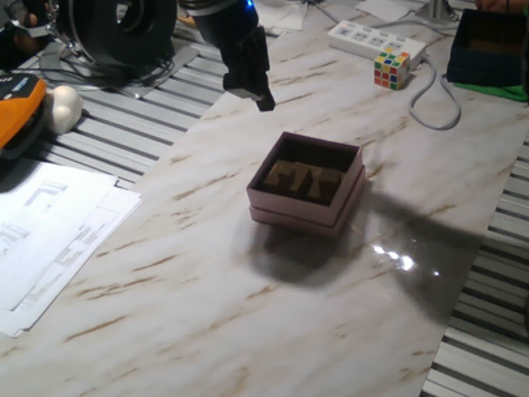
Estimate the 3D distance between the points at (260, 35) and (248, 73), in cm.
6.3
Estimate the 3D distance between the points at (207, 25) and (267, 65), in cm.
12.6
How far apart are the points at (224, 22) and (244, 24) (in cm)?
2.7
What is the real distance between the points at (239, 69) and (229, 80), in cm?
3.1
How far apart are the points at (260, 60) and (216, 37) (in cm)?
8.5
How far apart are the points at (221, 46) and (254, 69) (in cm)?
5.8
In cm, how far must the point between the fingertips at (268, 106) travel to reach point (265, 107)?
2.2
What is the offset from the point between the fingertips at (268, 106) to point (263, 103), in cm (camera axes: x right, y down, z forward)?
-0.4, 0.2, -2.6
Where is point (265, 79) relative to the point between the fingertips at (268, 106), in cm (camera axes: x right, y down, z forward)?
0.0, -3.2, -2.9
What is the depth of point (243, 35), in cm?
73.5
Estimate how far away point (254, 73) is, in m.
0.788
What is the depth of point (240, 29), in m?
0.728
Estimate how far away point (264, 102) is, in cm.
82.6
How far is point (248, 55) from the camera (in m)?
0.766
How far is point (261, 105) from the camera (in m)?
0.830
